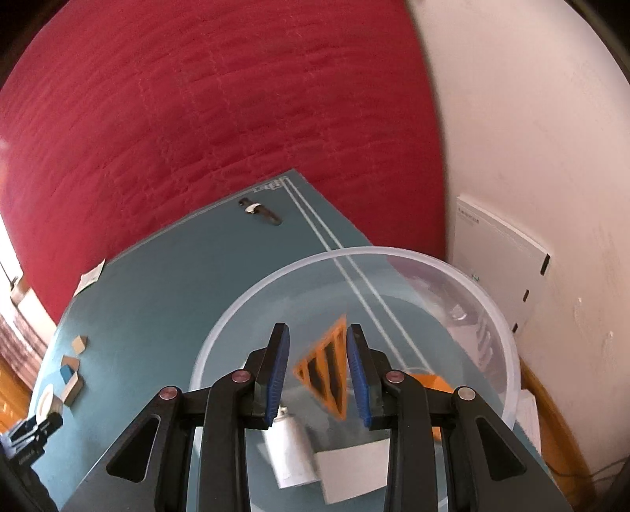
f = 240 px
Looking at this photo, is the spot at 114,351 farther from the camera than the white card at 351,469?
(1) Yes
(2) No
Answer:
1
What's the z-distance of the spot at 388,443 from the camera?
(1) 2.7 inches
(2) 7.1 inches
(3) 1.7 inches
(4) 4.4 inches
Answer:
4
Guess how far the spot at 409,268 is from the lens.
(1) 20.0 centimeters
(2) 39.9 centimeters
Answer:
1
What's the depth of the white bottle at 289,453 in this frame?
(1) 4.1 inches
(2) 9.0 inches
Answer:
1
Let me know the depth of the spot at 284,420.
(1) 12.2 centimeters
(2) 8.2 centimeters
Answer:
1
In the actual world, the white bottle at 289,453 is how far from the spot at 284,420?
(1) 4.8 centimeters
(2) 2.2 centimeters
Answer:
2
